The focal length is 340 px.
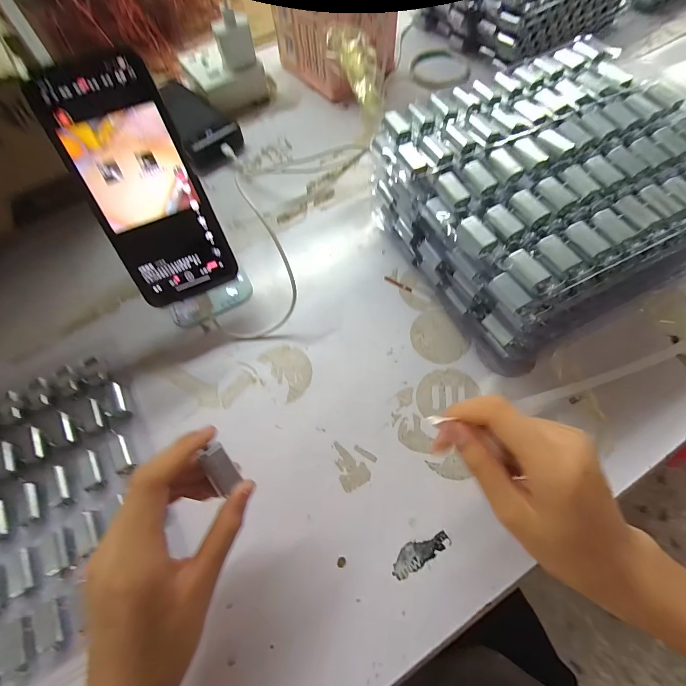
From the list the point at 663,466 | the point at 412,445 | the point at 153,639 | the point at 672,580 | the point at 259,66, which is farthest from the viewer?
the point at 663,466

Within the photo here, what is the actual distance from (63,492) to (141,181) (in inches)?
9.65

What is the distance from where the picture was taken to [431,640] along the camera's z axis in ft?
0.732

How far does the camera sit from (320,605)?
0.766 ft

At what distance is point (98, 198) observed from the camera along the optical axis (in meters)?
0.260

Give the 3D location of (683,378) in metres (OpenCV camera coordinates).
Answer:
(0.289, 0.031, 0.289)

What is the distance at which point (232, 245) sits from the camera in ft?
1.196

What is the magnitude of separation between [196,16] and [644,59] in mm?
673

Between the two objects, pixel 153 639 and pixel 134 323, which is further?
pixel 134 323

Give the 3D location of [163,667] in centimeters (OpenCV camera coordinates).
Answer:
(-8.5, 15.4, 16.1)

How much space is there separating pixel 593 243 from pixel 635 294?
0.429 ft

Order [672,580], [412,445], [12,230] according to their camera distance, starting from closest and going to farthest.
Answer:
[672,580] → [412,445] → [12,230]

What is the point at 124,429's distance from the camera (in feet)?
0.923

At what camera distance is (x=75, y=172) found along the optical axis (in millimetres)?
251

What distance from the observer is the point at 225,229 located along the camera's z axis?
37.4 cm

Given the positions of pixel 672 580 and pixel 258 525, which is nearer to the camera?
pixel 672 580

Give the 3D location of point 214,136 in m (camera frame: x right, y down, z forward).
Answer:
(-0.153, -0.247, 0.406)

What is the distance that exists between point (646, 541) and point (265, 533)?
23.4cm

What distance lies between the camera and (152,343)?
32.0cm

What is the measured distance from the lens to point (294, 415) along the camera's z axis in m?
0.290

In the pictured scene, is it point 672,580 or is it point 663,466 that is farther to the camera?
point 663,466

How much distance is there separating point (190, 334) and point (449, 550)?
285 millimetres

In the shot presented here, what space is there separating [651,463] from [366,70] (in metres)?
0.420
